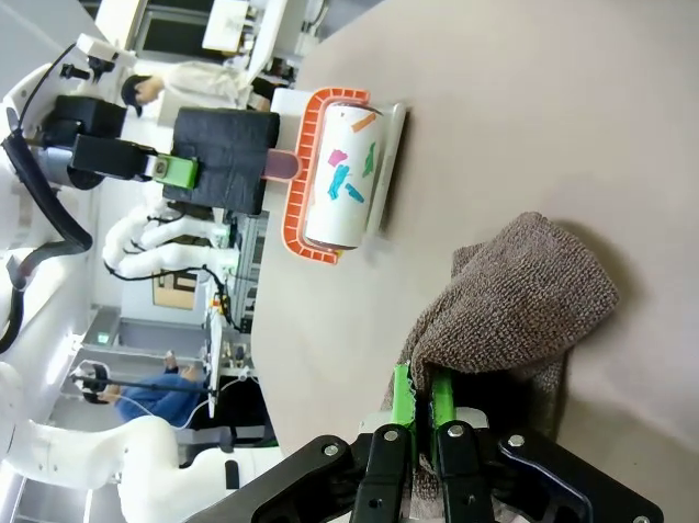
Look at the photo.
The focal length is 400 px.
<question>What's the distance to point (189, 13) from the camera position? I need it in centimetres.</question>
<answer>Close to 454.4cm.</answer>
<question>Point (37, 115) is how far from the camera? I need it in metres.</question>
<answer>Maybe 0.248m.</answer>
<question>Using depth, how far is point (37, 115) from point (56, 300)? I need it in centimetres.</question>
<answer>451.8cm</answer>
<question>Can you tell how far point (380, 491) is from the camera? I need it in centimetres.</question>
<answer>Around 7.7cm.</answer>
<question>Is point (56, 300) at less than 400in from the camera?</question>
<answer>yep</answer>
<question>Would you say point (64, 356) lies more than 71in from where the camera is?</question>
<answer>yep</answer>
